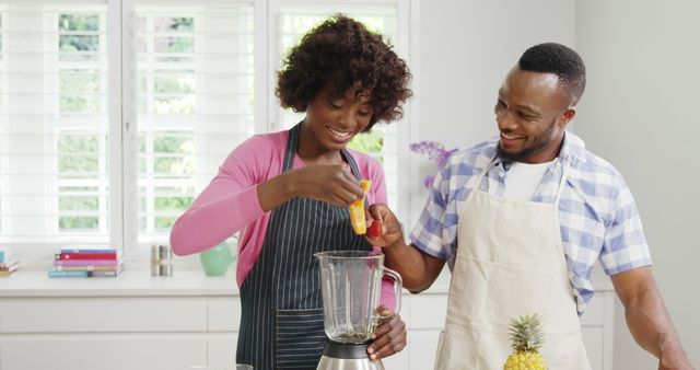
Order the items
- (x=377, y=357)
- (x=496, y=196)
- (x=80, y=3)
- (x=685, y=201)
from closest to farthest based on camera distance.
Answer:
(x=377, y=357), (x=496, y=196), (x=685, y=201), (x=80, y=3)

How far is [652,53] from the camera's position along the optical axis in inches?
116

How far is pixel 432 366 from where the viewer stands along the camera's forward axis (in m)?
3.18

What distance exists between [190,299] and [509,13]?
6.12ft

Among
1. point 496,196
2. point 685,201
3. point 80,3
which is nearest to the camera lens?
point 496,196

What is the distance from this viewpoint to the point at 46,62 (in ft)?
11.7

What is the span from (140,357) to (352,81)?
5.94 ft

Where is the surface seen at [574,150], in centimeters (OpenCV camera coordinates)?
(50, -8, 183)

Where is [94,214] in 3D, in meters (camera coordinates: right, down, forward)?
(-1.09, 0.12, 3.51)

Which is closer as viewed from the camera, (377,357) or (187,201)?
(377,357)

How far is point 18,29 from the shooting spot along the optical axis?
11.7 ft

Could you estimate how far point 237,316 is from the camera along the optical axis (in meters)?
3.12

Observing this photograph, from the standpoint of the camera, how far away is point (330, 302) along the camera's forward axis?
4.91 ft

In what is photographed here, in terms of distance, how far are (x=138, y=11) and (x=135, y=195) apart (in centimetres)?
79

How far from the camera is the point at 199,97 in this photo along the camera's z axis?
357 cm

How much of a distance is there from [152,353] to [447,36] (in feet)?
6.02

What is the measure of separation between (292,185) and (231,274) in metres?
1.96

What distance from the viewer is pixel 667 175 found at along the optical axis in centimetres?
286

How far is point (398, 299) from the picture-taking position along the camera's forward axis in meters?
1.56

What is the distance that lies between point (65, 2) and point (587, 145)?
2.32m

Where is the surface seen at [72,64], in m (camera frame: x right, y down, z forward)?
(-1.20, -0.52, 3.56)

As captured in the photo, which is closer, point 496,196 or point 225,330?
point 496,196
